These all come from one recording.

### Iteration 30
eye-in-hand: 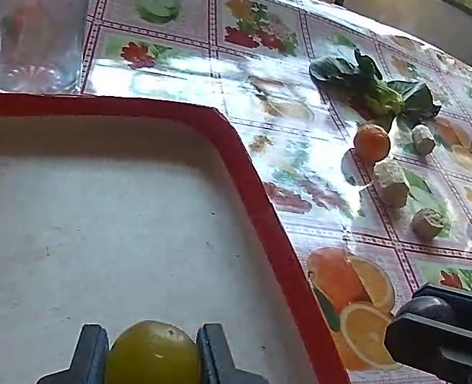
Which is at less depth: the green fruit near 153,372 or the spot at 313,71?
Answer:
green fruit near 153,372
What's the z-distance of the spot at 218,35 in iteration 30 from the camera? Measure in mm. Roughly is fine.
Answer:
467

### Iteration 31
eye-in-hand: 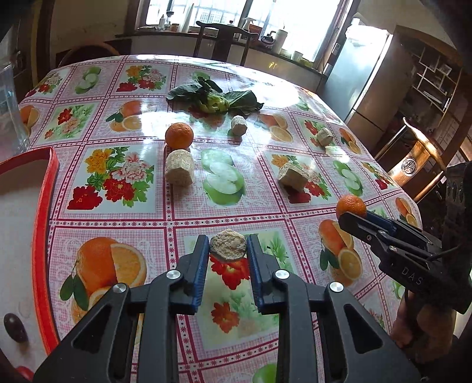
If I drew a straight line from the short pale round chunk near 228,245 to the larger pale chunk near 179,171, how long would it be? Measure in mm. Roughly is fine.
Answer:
89
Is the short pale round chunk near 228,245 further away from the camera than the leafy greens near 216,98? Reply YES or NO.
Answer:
NO
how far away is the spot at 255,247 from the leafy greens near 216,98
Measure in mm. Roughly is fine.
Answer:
245
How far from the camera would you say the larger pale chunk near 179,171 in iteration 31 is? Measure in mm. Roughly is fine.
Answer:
167
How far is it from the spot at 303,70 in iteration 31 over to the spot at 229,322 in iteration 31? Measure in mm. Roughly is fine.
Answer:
1855

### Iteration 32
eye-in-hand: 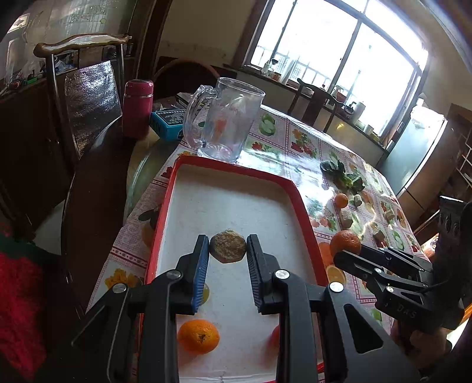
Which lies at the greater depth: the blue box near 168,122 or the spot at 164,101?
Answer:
spot at 164,101
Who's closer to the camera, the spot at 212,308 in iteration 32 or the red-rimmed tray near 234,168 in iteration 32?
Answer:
spot at 212,308 in iteration 32
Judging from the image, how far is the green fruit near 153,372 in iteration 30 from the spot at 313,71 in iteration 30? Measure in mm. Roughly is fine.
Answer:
446
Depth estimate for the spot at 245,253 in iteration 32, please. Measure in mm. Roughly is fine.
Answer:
112
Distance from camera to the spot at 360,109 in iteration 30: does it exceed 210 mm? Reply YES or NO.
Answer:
YES
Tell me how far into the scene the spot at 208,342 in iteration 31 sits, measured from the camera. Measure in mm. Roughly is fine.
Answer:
99
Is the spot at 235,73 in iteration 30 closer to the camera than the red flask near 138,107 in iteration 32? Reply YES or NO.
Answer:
NO
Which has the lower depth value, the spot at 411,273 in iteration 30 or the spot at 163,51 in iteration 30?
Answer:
spot at 411,273 in iteration 30
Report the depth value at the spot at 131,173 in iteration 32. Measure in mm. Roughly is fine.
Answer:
292
